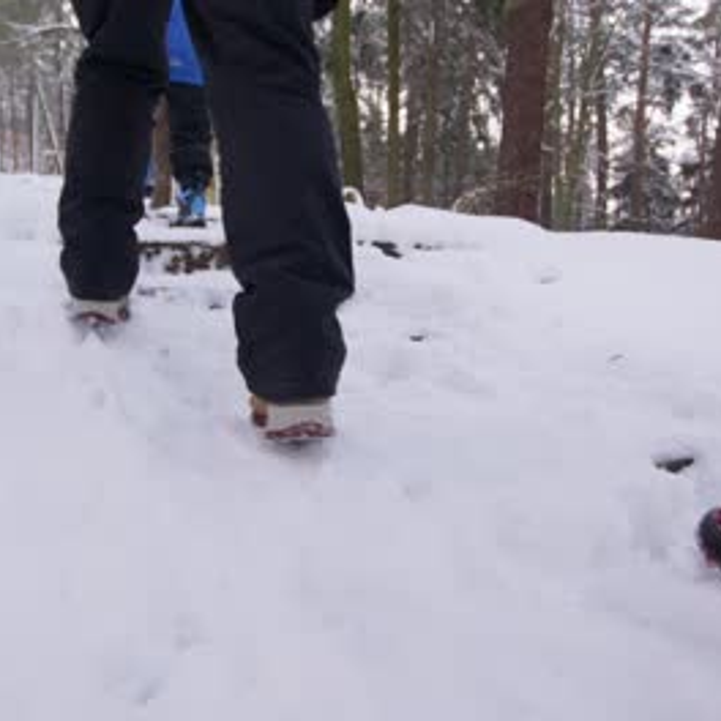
How far away from the viewer does the hiking boot at [293, 419] sit? Reply in plain English. Answer: Maybe 4 ft.
